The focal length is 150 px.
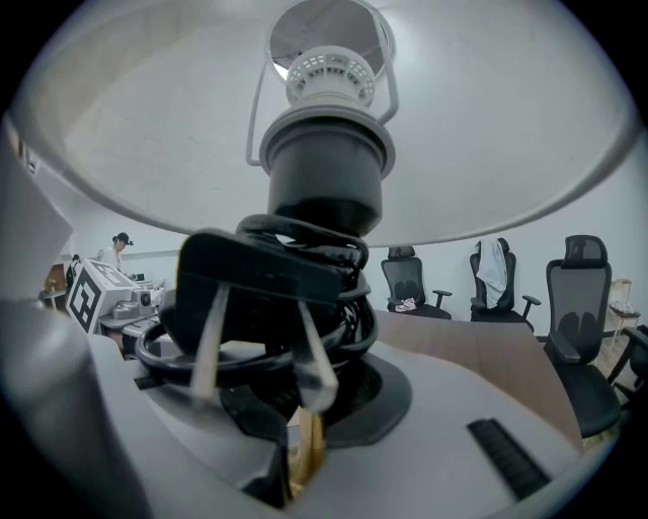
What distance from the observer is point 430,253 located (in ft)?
5.343

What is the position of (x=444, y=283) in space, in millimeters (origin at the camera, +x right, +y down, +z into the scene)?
(1413, 300, 1507)

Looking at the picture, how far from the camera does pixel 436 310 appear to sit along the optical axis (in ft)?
4.503

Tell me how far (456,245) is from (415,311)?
2.861 feet

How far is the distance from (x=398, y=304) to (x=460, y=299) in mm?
867

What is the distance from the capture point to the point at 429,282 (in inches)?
64.80

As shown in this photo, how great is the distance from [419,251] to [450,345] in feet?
5.068

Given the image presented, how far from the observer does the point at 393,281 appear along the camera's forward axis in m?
1.683

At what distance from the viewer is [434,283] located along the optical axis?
159.7cm

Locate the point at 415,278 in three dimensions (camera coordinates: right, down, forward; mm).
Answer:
(1102, 248, 1676)

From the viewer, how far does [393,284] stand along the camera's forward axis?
167.1cm

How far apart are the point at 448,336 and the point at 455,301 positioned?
137.5 cm

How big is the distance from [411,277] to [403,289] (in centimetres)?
18.7

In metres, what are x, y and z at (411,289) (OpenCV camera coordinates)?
(1.032, 0.374, 1.645)

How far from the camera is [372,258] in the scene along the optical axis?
2.225m

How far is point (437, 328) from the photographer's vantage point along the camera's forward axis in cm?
55.6

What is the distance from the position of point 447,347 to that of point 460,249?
148.4 cm

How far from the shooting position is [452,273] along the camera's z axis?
1.446 meters
